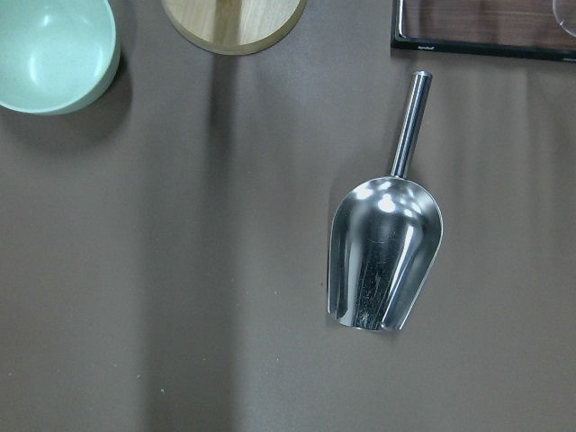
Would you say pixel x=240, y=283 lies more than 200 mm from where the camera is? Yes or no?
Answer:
yes
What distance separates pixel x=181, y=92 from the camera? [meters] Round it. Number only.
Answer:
0.41
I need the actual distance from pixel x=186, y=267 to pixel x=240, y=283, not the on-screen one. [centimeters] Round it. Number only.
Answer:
5
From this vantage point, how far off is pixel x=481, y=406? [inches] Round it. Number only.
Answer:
16
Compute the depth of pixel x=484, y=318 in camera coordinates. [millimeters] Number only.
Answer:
404
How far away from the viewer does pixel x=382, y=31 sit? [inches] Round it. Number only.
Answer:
16
